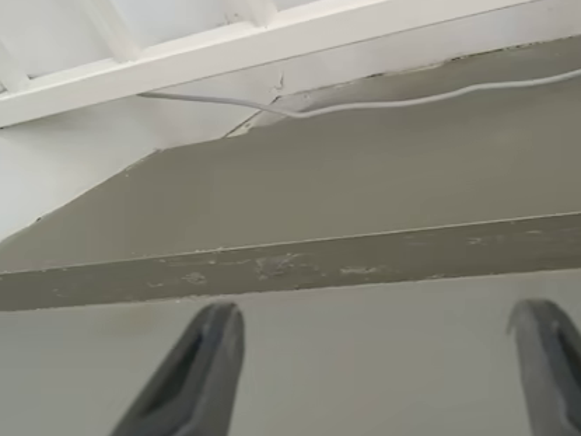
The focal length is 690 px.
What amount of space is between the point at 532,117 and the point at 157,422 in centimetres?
71.6

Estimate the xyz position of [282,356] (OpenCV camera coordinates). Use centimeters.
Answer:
(-0.6, 14.5, 71.0)

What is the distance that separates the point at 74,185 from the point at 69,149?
5.8cm

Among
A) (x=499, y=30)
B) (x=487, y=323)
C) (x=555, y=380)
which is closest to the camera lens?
(x=555, y=380)

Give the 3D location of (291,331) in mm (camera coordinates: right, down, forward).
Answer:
(4, 122, 734)

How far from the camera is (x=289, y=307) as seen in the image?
2.506 feet

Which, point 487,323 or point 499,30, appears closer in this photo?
point 487,323

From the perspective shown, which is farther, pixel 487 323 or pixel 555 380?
pixel 487 323

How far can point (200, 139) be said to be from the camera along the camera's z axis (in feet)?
3.445

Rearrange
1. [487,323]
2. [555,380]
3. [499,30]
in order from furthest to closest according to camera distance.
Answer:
[499,30], [487,323], [555,380]

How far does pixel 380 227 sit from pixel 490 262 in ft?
0.384

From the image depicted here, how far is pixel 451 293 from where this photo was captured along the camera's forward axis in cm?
67.4

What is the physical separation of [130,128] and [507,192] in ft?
1.962

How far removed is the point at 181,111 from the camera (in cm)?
102.4

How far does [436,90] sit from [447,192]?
20.7cm

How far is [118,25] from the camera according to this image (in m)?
0.812

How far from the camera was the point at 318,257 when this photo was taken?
741mm

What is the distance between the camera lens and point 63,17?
0.931m

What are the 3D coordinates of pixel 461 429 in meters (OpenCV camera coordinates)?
(0.145, 0.178, 0.554)

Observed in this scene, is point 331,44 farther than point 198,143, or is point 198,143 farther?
point 198,143

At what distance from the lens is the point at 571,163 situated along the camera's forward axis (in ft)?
2.113

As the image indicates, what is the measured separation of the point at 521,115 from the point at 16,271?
68.4 centimetres

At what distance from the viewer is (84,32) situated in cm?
95.1
